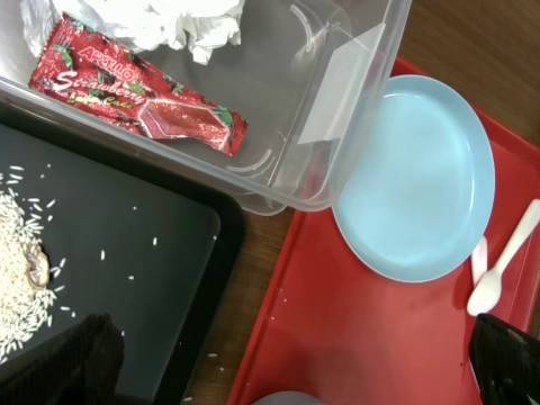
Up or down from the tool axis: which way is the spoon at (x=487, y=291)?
Down
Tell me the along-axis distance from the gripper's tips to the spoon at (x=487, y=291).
Roughly 21.8 cm
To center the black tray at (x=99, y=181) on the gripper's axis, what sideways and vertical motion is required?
Left: 13.3 cm, down: 2.3 cm
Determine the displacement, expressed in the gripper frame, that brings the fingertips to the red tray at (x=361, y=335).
Right: 5.9 cm, down: 17.9 cm, forward: 17.1 cm
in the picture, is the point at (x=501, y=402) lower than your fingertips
Yes
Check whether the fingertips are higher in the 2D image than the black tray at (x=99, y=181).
No
